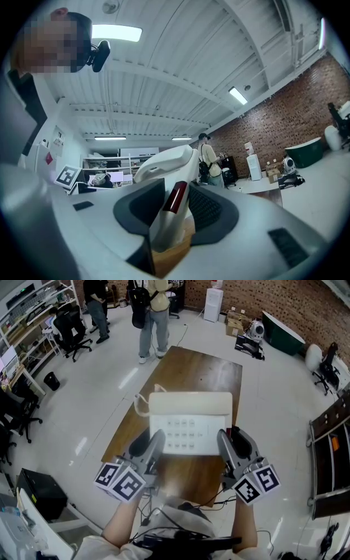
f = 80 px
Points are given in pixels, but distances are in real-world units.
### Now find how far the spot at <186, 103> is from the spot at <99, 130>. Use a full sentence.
The straight-line distance between the spot at <99, 130> and the spot at <186, 103> is 3.24m.

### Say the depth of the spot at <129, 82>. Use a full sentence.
In camera coordinates, the spot at <129, 82> has a depth of 1.39m.

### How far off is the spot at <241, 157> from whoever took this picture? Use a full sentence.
The z-distance from the camera to the spot at <241, 157> is 2.65m.

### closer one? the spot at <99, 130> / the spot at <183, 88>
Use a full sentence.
Comparing the spot at <99, 130> with the spot at <183, 88>, the nearer to the camera is the spot at <183, 88>.

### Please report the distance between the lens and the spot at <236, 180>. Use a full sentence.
Judging by eye, the spot at <236, 180> is 2.51m from the camera.

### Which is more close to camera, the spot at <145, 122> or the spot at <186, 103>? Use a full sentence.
From the camera's viewpoint, the closer of the spot at <145, 122> and the spot at <186, 103> is the spot at <186, 103>.

